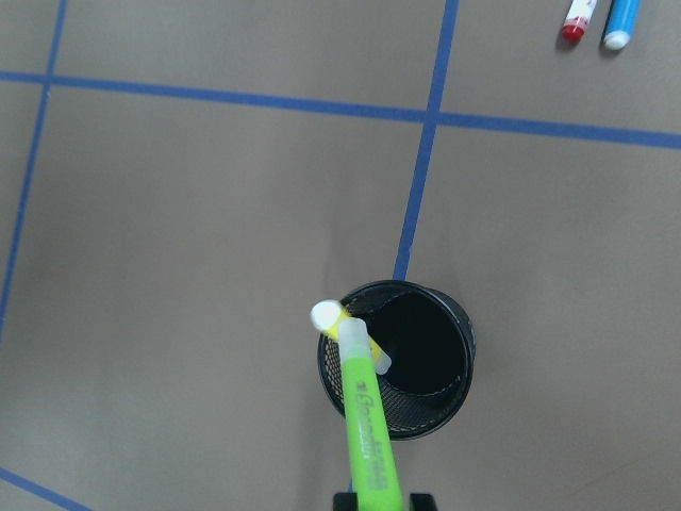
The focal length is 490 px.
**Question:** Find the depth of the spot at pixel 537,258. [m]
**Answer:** 0.372 metres.

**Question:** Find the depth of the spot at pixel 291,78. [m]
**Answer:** 0.454 metres.

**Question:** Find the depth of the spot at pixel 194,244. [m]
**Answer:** 0.470 metres.

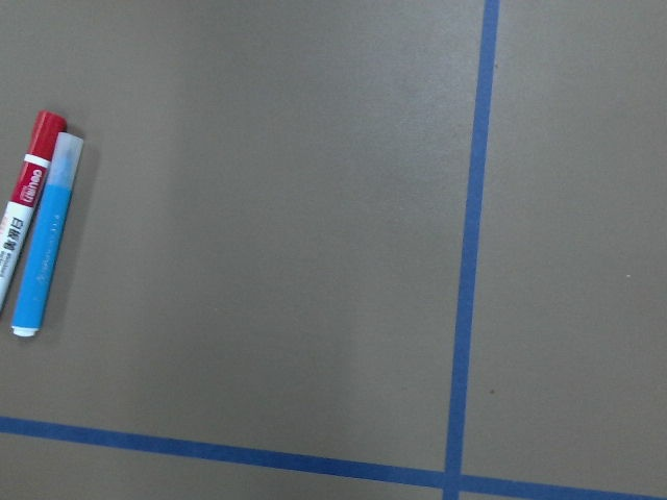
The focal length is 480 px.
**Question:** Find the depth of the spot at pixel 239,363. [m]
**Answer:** 0.308 metres.

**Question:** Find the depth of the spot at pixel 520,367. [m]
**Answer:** 0.304 metres.

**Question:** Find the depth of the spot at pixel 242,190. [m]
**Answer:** 0.322 metres.

